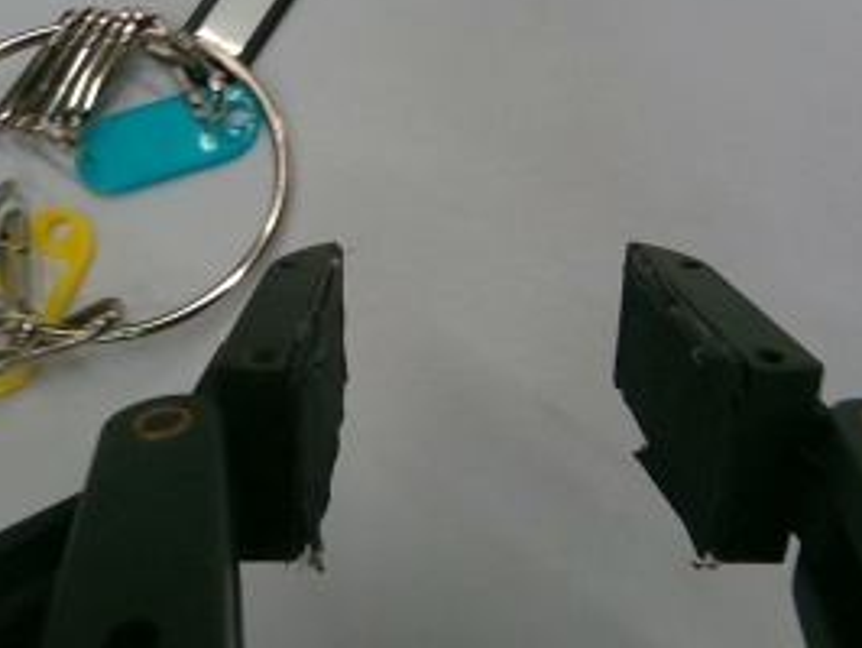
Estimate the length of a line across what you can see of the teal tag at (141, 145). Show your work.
Physical size ≈ 4.9 cm
Edges: (74, 166), (258, 111)
Apparent size = √((258 - 74)² + (166 - 111)²) = 192 px
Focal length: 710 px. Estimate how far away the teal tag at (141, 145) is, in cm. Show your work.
Distance = focal length × physical size / apparent size = 710 × 4.9 / 192 = 18.1 cm
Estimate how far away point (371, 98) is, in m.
0.183
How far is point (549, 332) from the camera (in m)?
0.160
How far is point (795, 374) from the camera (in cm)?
6.7
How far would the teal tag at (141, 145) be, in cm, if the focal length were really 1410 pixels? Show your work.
Distance = focal length × physical size / apparent size = 1410 × 4.9 / 192 = 36.0 cm
